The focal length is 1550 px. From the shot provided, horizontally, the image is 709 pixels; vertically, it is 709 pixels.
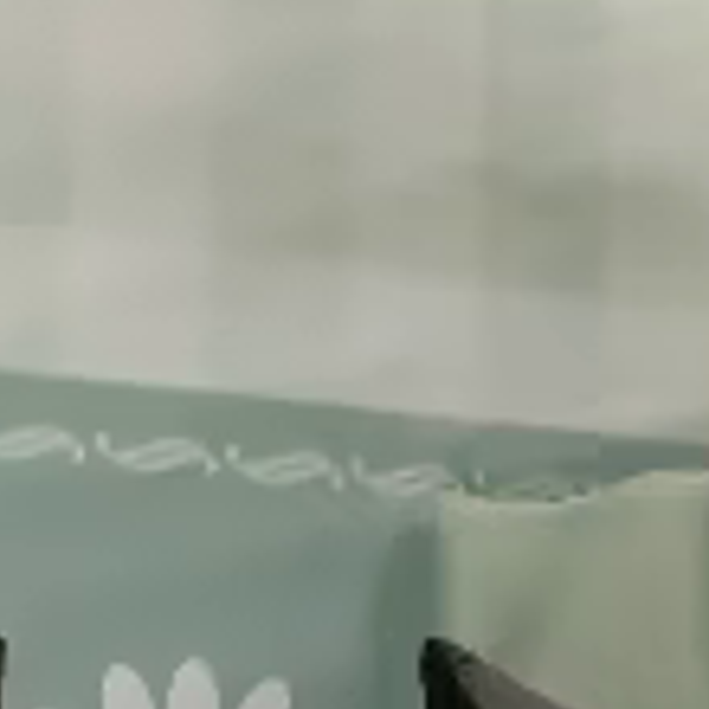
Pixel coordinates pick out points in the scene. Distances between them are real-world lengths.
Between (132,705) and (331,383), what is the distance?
10.0 centimetres

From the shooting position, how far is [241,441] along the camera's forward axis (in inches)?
15.76

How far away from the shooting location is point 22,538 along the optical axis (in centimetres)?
37.6

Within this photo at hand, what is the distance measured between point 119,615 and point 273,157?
13.1 centimetres

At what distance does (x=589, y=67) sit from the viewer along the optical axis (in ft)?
1.52

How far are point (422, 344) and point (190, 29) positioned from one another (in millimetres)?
106

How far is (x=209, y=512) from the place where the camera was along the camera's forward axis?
0.39 meters

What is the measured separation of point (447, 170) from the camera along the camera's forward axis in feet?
1.44

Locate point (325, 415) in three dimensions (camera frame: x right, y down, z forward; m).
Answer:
(-0.008, 0.016, 0.410)

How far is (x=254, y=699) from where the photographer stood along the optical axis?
384mm

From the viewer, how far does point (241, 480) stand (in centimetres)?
39.8

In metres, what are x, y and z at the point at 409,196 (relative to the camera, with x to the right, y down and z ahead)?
(0.015, -0.043, 0.434)

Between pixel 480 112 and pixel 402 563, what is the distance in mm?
132

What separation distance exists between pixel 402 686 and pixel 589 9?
0.21 metres

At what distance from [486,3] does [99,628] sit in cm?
21.2

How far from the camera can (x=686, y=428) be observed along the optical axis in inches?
17.50

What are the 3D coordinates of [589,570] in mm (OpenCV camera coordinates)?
(64, 59, 423)

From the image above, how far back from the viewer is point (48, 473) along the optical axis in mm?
382
